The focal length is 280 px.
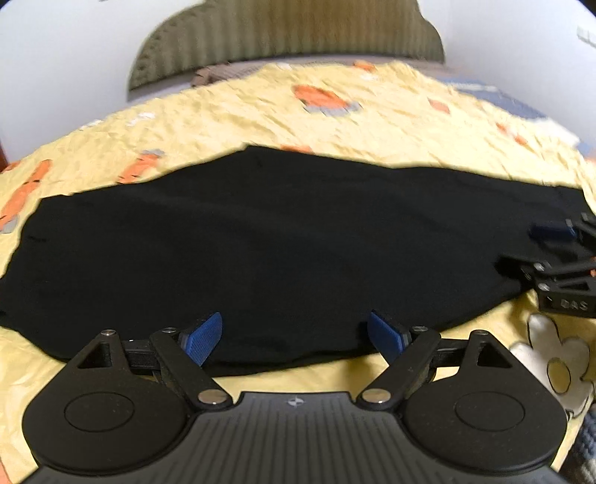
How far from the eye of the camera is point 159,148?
347 mm

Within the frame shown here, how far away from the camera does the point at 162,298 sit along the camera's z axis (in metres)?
0.172

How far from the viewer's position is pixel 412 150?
33.2 cm

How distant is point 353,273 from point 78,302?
8.14 inches

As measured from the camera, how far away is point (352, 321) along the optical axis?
16.3 centimetres

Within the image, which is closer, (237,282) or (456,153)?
(237,282)

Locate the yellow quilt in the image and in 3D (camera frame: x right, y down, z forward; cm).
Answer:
[231,111], at (-10.7, -23.1, 42.1)

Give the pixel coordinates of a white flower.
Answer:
(555,368)

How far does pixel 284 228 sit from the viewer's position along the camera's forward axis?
0.215 meters

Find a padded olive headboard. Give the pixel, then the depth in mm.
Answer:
[282,33], 1081 mm

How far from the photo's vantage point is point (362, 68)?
0.751 metres

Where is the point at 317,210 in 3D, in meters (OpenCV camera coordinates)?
(0.018, -0.032, 0.231)

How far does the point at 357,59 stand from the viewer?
3.936 ft

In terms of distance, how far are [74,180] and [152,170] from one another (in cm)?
14.5

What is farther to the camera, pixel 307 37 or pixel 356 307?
pixel 307 37

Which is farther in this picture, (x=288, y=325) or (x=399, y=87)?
(x=399, y=87)

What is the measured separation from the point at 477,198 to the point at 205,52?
1262 millimetres

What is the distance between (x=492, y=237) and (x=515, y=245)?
2.8 cm

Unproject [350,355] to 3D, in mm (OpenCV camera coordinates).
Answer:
(32, 62, 152)

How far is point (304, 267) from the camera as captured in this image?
191 millimetres
